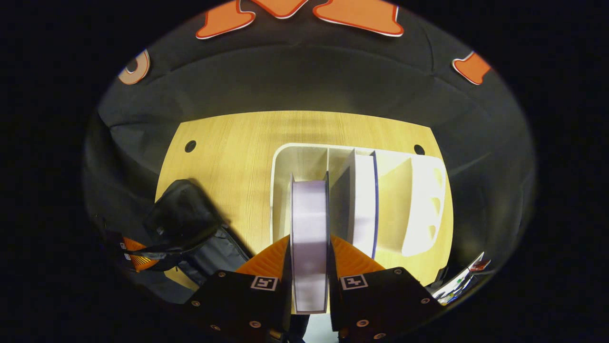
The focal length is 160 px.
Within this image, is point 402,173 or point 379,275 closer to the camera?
point 379,275

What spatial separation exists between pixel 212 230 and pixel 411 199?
416mm

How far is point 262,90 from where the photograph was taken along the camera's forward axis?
13.38 inches

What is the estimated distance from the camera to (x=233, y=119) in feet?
1.560

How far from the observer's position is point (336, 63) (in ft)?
0.738

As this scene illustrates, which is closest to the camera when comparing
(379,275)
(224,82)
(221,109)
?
(379,275)

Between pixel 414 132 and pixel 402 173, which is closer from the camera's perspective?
pixel 402 173

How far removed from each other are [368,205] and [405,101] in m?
0.381

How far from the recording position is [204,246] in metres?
0.300

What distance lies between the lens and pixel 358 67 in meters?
0.225

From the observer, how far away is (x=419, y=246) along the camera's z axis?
8.54 inches

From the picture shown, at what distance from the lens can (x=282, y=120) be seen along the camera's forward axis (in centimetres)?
47.0

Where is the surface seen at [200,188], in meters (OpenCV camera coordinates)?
(-0.325, 0.044, 0.391)

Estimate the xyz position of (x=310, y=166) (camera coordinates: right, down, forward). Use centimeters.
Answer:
(1.0, -2.1, 31.6)

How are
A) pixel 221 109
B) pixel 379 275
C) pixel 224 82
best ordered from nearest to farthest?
pixel 379 275 → pixel 224 82 → pixel 221 109

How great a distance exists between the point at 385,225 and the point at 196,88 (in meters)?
0.646

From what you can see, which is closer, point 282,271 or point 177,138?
point 282,271

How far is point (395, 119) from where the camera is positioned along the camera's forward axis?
1.574 feet

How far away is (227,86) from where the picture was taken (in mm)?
305

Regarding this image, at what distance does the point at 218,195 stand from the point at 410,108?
0.652 metres

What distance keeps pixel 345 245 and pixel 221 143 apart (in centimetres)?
49.2

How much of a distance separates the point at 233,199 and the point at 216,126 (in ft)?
1.059

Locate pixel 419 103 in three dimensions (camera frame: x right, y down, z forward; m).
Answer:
(0.332, -0.239, 0.300)
